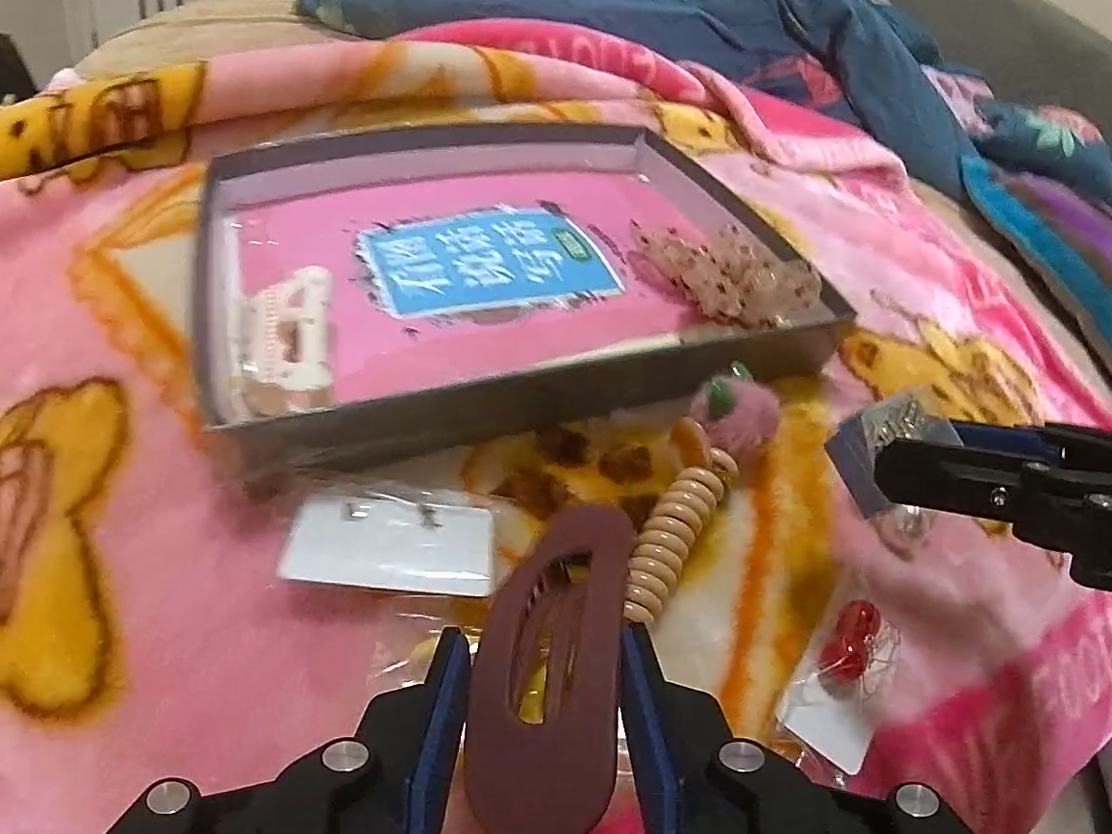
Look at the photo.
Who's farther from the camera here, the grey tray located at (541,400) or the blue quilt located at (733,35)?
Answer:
blue quilt
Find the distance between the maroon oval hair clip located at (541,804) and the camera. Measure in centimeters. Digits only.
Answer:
10.3
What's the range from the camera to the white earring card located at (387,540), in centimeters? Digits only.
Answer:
18.0
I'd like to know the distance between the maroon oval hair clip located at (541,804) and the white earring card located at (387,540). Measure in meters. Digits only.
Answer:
0.102
